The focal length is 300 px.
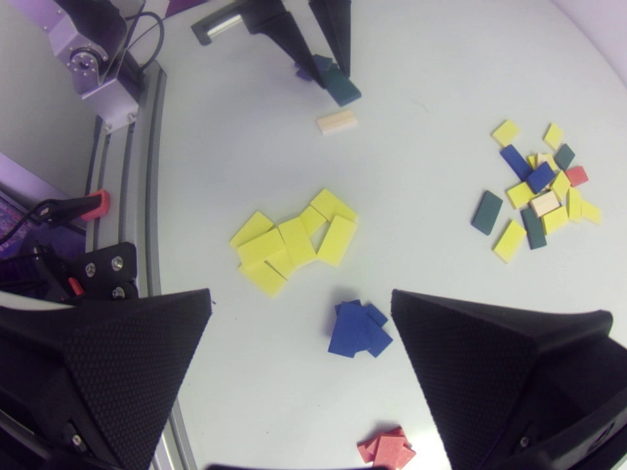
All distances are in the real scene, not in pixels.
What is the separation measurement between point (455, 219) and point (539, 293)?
121 mm

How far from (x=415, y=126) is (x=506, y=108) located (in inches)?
5.45

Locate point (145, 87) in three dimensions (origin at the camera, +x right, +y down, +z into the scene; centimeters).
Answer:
(-21.8, -19.0, 30.9)

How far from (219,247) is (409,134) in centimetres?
22.4

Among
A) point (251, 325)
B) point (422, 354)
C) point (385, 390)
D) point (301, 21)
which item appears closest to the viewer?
point (422, 354)

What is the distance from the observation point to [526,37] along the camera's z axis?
12.88 inches

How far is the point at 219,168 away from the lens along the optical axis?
0.303 m

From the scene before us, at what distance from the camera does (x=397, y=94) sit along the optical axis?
0.308 meters

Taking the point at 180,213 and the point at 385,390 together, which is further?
the point at 180,213

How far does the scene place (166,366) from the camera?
0.258 feet

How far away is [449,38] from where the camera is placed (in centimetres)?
33.1

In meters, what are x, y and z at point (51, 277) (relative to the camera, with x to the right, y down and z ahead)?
(-0.261, 0.047, 0.210)

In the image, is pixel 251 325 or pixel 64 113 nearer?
pixel 251 325

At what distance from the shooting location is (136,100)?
0.293 meters

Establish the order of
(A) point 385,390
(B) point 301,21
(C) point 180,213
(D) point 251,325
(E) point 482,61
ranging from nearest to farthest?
(A) point 385,390 → (D) point 251,325 → (C) point 180,213 → (E) point 482,61 → (B) point 301,21

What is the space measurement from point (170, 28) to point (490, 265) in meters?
0.623

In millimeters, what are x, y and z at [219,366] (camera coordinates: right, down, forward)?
(-85, 122, 246)

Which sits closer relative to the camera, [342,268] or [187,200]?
[342,268]

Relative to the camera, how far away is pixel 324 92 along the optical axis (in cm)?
31.8

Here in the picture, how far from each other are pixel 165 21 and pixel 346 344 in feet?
2.084

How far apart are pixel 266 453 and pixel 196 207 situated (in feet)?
0.836

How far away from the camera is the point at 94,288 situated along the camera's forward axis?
0.759 feet

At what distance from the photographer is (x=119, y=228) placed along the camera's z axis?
10.02 inches
